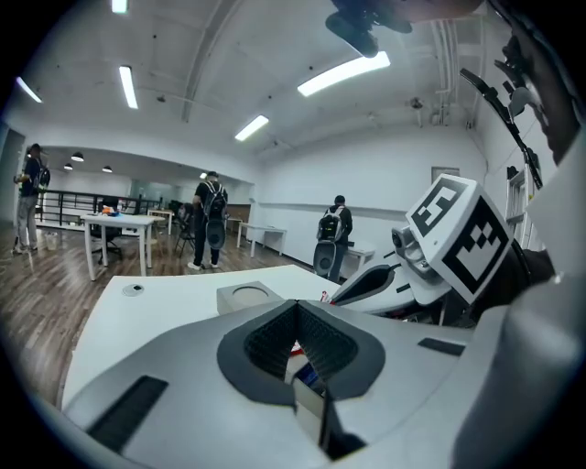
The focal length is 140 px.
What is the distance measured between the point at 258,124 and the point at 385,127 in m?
2.348

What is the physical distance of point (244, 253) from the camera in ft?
10.756

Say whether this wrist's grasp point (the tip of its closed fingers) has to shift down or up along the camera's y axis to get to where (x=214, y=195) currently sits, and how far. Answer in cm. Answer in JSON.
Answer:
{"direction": "up", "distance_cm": 59.6}

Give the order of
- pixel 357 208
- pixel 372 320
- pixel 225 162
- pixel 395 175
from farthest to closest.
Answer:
pixel 225 162 > pixel 357 208 > pixel 395 175 > pixel 372 320

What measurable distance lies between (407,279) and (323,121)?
129.08 inches

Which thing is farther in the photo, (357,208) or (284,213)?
(284,213)

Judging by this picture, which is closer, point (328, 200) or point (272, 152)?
point (328, 200)

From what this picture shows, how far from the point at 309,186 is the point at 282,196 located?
2.965ft

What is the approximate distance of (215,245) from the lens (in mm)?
1983

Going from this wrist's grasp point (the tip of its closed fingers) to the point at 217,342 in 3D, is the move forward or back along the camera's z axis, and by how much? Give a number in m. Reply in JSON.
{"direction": "back", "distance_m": 0.054}

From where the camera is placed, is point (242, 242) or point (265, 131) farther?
point (242, 242)

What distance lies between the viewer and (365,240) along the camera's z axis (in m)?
2.270

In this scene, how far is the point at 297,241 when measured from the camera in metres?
3.370

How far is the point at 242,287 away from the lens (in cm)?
30.6

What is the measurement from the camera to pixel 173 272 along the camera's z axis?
1.534m

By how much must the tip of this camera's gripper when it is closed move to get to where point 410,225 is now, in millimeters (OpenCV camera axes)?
(104, -60, 1)

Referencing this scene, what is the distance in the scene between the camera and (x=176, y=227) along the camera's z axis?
4263mm

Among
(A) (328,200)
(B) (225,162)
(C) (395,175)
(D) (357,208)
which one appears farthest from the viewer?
(B) (225,162)

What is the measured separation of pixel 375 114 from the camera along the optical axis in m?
1.640

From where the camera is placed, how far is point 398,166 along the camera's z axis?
1.826 m

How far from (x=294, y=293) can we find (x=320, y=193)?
2.716m

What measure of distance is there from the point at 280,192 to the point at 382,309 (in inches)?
152.51

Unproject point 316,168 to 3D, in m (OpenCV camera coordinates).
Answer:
(0.488, -1.465, 2.967)

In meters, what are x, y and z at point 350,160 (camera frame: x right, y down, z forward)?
(1.076, -1.396, 2.419)

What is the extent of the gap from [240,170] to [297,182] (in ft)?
6.666

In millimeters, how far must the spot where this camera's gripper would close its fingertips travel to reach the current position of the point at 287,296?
358

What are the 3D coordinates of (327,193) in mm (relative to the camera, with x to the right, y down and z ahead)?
(673, -803, 2779)
